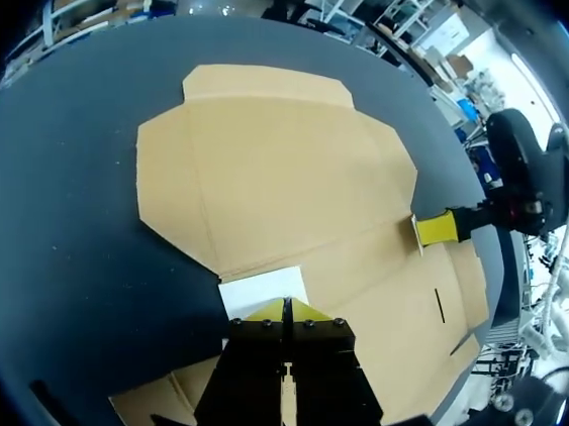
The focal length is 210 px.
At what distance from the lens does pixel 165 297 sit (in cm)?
9.4

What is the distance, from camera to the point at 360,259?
0.486ft

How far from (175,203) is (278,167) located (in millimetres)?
75

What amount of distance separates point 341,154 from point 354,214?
0.186 feet

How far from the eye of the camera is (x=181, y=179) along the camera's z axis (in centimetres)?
11.7

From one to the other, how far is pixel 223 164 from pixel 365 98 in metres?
0.236

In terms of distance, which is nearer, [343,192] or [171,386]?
[171,386]

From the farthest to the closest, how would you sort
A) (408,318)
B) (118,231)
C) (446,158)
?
(446,158), (408,318), (118,231)

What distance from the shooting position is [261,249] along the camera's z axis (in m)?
0.123

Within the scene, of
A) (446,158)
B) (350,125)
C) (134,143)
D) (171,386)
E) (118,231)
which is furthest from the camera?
(446,158)

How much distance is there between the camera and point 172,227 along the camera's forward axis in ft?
0.348

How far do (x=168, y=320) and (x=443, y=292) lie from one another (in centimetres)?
25.8

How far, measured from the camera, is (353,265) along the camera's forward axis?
14.4cm

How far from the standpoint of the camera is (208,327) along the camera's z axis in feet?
0.317

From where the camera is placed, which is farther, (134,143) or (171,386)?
(134,143)

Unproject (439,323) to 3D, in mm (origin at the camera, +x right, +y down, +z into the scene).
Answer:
(168, 117, 162)

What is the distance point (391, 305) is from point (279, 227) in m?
0.112

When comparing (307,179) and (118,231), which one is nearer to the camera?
(118,231)

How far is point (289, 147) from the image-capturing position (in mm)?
161

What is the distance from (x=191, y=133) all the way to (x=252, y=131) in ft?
0.150

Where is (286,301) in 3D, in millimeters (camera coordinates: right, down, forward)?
(1, 49, 112)

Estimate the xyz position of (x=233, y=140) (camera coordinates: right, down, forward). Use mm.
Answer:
(-36, -52, 144)

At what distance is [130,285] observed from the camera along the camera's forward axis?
0.088 m
